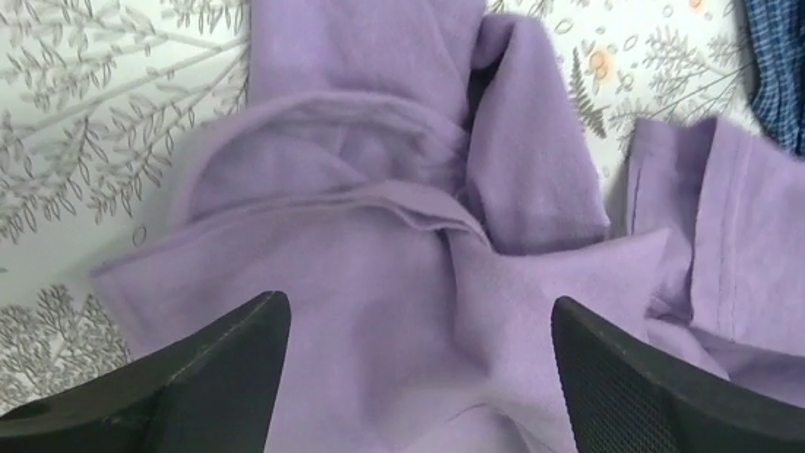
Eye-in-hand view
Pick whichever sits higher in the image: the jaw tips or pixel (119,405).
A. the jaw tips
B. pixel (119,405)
A
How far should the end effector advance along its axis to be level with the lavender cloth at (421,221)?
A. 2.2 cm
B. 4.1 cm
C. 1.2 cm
B
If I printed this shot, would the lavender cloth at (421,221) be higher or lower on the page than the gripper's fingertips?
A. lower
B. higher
B
